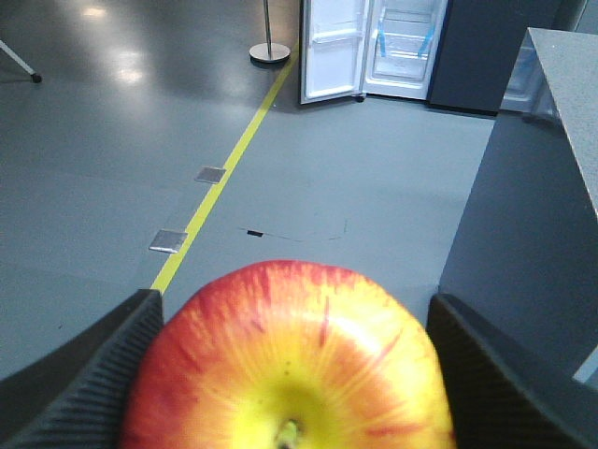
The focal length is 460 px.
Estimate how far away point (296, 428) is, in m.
0.089
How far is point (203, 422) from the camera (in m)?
0.085
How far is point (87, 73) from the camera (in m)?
2.888
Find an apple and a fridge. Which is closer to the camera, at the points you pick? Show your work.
Apple: at (290, 354), depth: about 9.0 cm
Fridge: at (364, 47), depth: about 243.1 cm
Compare the depths: 9.0 < 243.1
Closer to the camera: apple
